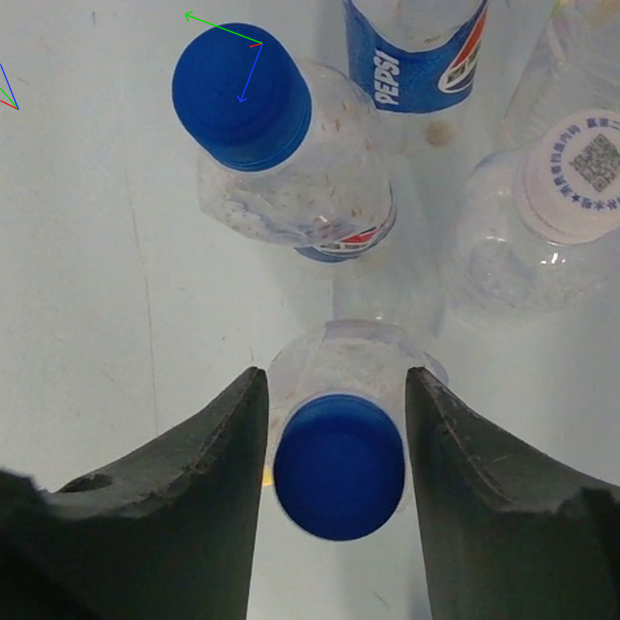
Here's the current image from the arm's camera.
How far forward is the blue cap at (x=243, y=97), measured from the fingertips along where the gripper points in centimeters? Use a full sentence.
Counting only the direction the gripper points, the blue cap at (x=243, y=97) is ahead of the jaw tips by 3.4 centimeters.
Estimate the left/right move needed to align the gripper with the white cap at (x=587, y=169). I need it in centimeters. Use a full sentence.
With respect to the gripper tips, the lateral displacement of the white cap at (x=587, y=169) is 6.2 centimeters to the right.
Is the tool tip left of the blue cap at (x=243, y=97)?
No.
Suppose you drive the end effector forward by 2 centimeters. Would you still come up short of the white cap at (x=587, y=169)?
Yes.
